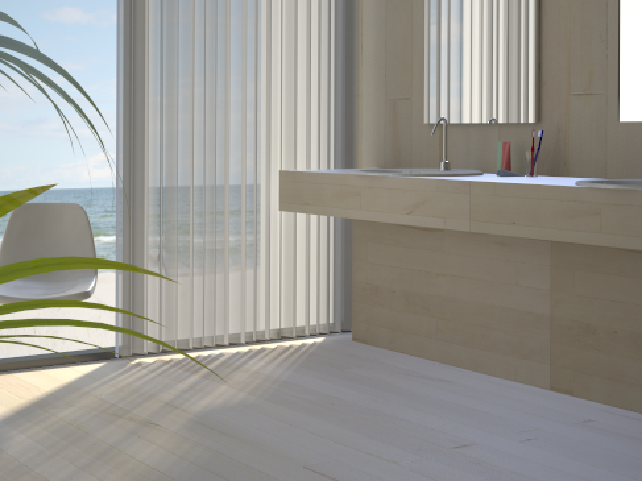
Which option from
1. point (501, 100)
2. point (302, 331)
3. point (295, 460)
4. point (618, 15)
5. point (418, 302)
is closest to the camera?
point (295, 460)

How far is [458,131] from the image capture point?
4.86 m

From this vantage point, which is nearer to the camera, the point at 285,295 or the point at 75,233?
the point at 75,233

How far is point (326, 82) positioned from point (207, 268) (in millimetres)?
1000

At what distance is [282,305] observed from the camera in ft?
17.2

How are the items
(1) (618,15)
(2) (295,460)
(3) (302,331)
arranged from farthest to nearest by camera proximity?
(3) (302,331), (1) (618,15), (2) (295,460)

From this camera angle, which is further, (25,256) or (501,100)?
(501,100)

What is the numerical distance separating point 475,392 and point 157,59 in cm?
182

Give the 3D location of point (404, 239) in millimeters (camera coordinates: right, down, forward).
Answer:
(352, -8, 4980)

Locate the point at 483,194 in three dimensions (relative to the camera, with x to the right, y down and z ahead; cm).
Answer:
(55, -16, 399)

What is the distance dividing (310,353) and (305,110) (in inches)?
42.0

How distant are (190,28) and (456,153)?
1.23 meters

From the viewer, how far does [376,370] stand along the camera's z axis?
4.67 m

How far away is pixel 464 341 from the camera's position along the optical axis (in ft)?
15.4

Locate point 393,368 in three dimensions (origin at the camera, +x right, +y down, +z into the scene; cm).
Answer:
(29, 50, 472)

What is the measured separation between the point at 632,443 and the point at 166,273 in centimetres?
207

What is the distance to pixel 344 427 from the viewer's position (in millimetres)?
3783

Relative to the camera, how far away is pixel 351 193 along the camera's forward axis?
4604 mm

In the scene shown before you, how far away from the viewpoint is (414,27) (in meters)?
5.05

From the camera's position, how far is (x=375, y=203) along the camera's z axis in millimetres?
4481

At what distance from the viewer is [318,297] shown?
5.27 metres

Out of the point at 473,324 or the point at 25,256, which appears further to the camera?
the point at 473,324

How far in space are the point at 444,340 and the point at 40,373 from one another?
1.61 meters
